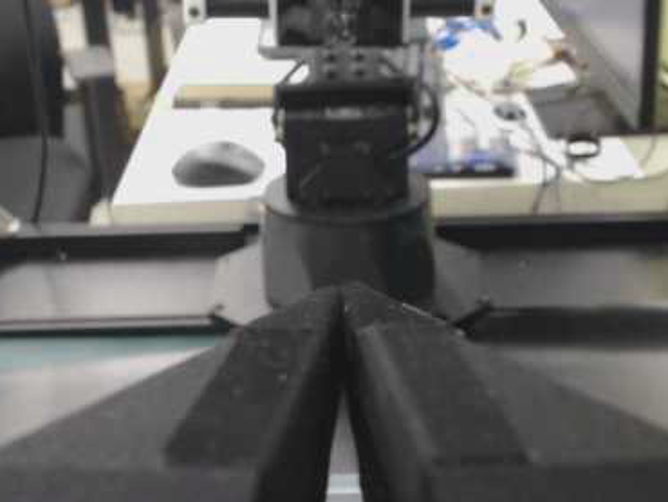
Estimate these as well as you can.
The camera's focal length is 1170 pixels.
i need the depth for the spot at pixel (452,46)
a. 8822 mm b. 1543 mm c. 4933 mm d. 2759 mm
b
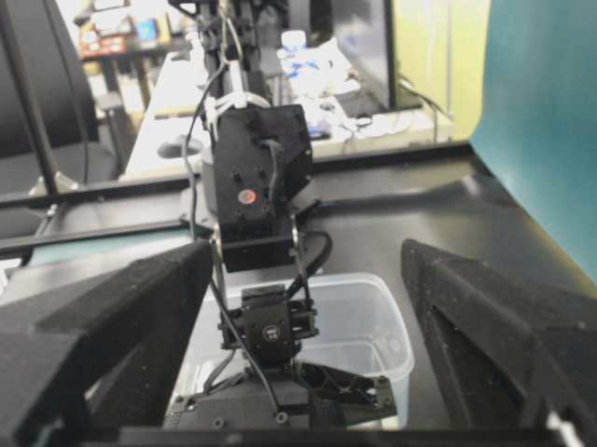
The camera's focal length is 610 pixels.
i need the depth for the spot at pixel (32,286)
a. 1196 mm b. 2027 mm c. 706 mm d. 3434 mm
c
